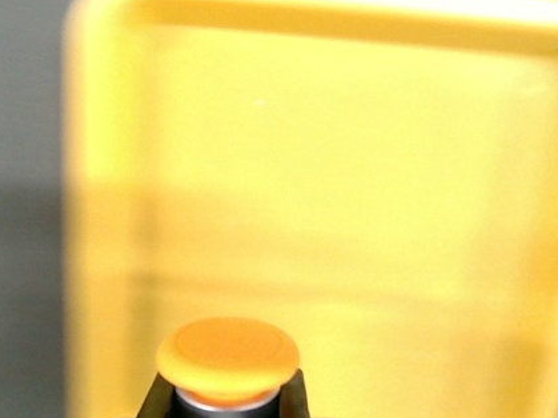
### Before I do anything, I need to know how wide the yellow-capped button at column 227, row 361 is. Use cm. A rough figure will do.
4 cm.

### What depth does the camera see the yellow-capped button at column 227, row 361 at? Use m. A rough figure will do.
0.13 m.

